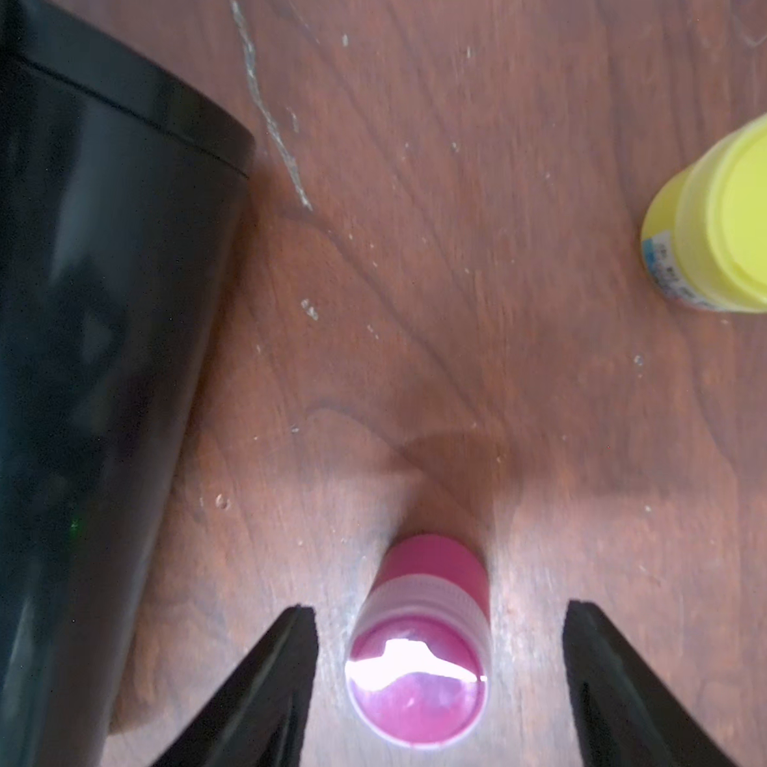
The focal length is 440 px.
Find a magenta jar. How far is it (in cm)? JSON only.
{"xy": [419, 657], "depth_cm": 9.1}
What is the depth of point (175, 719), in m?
0.140
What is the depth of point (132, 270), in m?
0.082
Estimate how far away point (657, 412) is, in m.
0.115
